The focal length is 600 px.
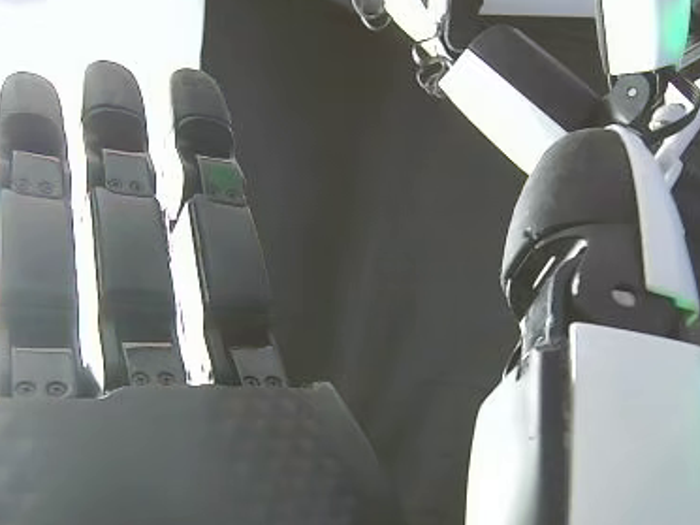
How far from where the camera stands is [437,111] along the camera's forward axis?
88.3cm

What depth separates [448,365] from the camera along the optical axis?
953mm

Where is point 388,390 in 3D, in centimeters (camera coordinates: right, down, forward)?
(6.3, 20.6, 97.2)

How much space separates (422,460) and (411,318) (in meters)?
0.237

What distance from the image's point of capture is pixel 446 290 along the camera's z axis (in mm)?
935

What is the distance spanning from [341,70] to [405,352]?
0.422 m

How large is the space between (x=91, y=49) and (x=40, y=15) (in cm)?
5.2

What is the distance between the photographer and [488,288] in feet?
3.039

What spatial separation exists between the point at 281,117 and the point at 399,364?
16.77 inches

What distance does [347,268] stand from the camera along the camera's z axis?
95.0cm

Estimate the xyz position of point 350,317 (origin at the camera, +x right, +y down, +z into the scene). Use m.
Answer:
(0.001, 0.087, 0.965)

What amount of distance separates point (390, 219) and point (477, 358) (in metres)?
0.251

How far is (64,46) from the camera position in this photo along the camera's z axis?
506mm

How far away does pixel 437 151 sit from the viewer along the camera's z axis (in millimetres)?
894

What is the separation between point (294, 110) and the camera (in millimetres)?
773

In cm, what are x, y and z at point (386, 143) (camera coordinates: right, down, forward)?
(5.0, -16.9, 93.0)

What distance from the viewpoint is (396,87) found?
91.5 cm
